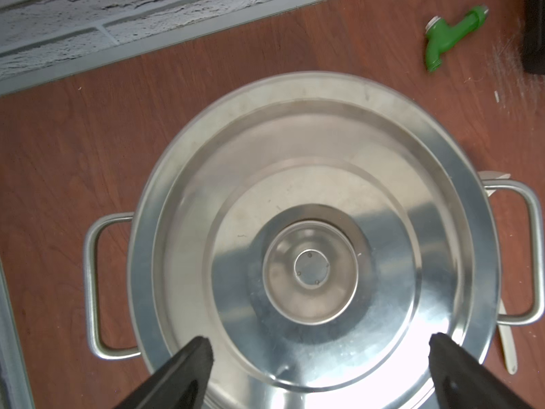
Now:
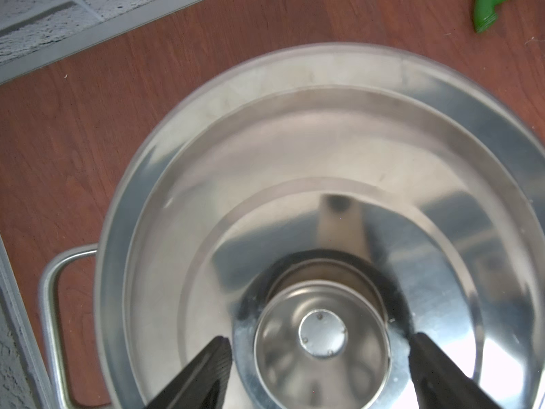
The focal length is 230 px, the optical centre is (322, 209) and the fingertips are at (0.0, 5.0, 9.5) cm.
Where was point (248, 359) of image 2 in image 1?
[258, 286]
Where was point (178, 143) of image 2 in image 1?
[207, 134]
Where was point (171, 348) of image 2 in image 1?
[195, 282]
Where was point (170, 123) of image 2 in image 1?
[201, 120]
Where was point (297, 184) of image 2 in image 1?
[296, 161]
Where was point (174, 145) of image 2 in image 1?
[204, 135]
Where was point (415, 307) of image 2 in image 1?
[376, 244]
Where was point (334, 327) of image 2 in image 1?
[320, 262]
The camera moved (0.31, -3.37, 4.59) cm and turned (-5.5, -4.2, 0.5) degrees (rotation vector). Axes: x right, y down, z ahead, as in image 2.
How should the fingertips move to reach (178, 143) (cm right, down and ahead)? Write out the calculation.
In image 1: (207, 134)
Lens distortion: small
With the camera's turn undone = (207, 134) rotated by (5.5, 4.2, -0.5) degrees = (223, 113)
Parallax in x = 223 - 178 = 45 px
Pixels from centre = 223 - 322 = -99 px
Depth = (focal length * move right - pixels from centre * move ahead) / parallax = (230 * 0.31 - (-99) * 4.59) / 45 = (71.3 - (-454.41)) / 45 = 525.71 / 45 = 11.7 cm
Right of the camera: about -7.3 cm
Down from the camera: about -3.2 cm
From the fingertips = (right, down, depth) - fingertips = (-7.3, -3.2, 11.7) - (0.0, 5.0, 9.5) = (-7.3, -8.2, 2.2) cm
Between the fingers? no
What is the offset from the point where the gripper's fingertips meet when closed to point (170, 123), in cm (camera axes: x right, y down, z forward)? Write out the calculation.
In image 1: (201, 120)
Lens distortion: small
With the camera's turn undone = (201, 120) rotated by (5.5, 4.2, -0.5) degrees = (216, 98)
Parallax in x = 216 - 170 = 46 px
Pixels from centre = 216 - 322 = -106 px
Depth = (focal length * move right - pixels from centre * move ahead) / parallax = (230 * 0.31 - (-106) * 4.59) / 46 = (71.3 - (-486.54)) / 46 = 557.84 / 46 = 12.1 cm
Right of the camera: about -8.0 cm
Down from the camera: about -4.2 cm
From the fingertips = (right, down, depth) - fingertips = (-8.0, -4.2, 12.1) - (0.0, 5.0, 9.5) = (-8.0, -9.2, 2.6) cm
Between the fingers? no
